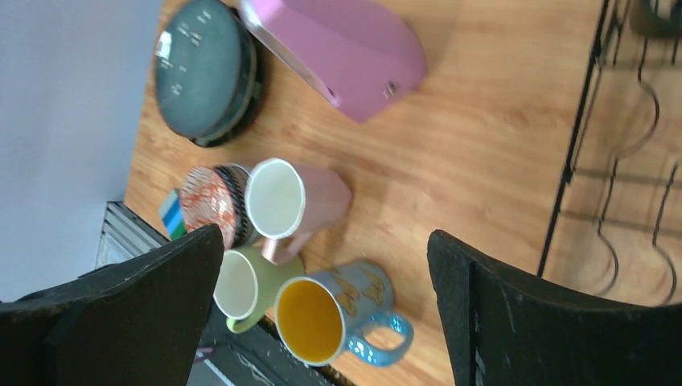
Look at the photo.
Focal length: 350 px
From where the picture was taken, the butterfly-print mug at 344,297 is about 32.3cm away.
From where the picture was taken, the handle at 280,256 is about 40.0cm away.
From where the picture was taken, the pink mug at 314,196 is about 35.3cm away.
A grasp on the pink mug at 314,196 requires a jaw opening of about 10.4cm.
